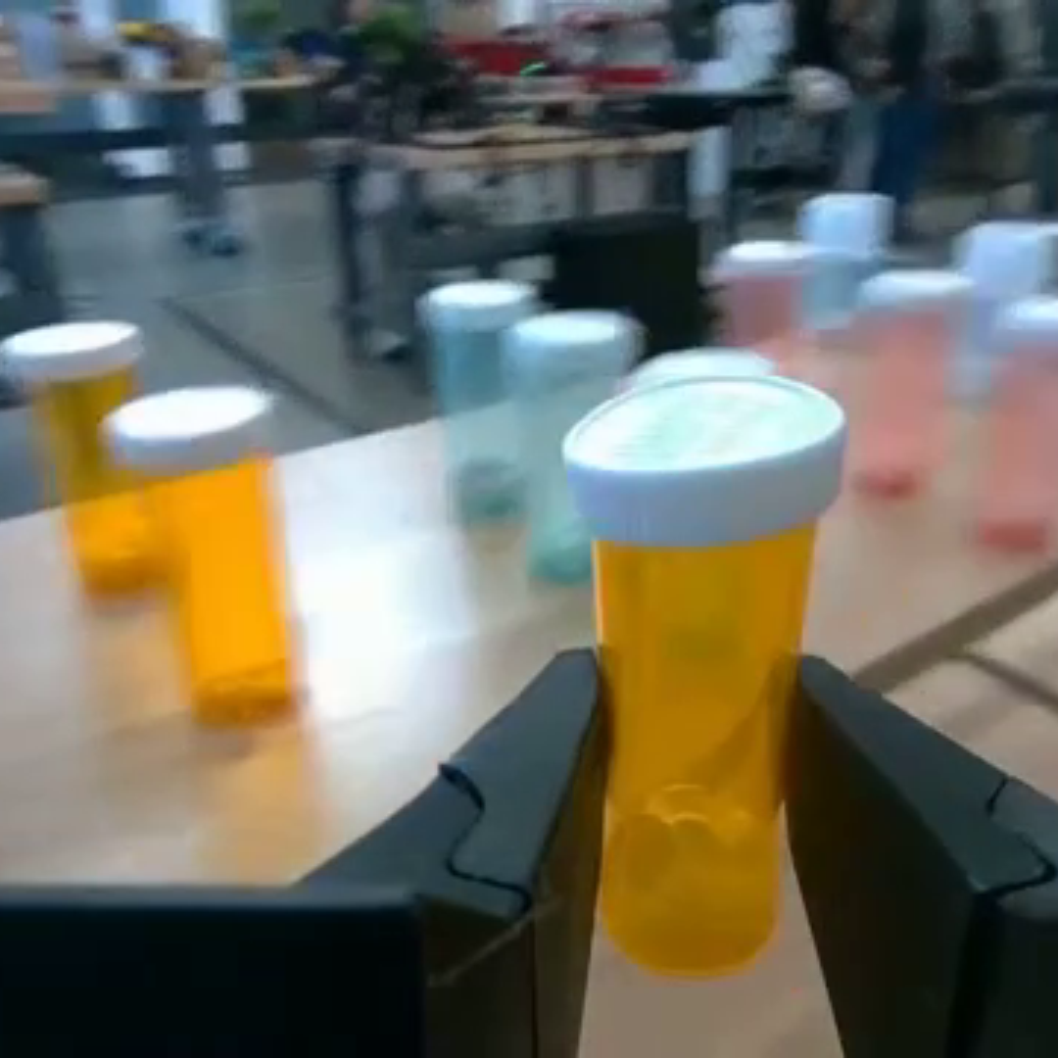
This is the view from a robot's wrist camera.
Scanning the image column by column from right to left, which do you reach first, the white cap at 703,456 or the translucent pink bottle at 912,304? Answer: The translucent pink bottle.
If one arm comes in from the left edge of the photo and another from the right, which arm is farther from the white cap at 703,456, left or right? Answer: Left.
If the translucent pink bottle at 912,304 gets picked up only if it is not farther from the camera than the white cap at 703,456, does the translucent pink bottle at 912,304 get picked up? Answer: No.
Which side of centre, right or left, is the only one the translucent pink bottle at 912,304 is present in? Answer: Right.
